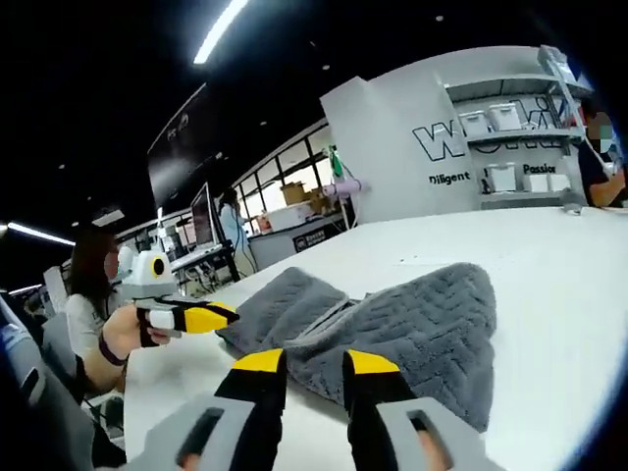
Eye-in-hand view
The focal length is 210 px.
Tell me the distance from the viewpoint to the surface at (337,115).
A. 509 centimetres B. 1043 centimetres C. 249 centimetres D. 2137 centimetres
C
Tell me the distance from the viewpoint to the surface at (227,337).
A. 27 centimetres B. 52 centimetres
A
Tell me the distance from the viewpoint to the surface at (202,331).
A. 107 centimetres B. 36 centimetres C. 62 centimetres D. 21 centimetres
D
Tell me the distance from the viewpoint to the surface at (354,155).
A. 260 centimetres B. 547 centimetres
A
